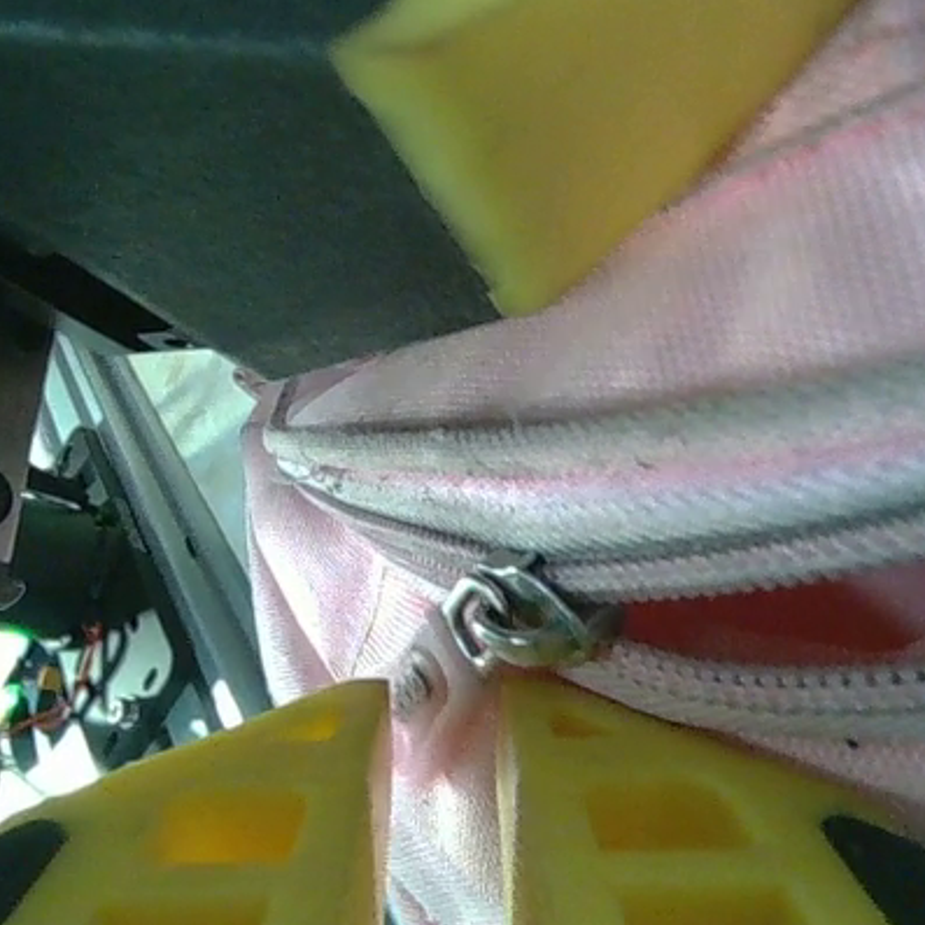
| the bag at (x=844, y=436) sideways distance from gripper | Right by 24 millimetres |
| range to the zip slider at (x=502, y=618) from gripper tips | 20 millimetres |
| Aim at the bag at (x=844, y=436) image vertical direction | Up |
